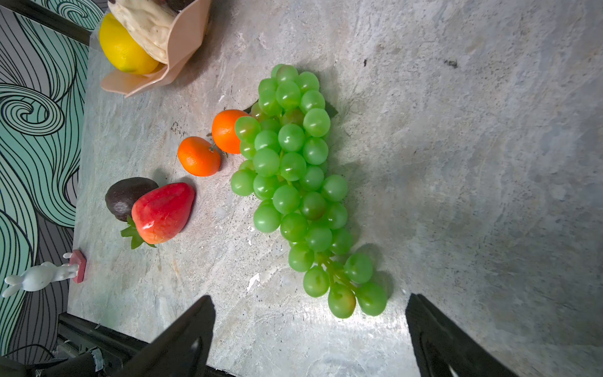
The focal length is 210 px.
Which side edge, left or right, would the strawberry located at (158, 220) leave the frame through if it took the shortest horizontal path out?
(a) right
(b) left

(b) left

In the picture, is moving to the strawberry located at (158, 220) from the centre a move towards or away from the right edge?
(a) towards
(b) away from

(b) away from

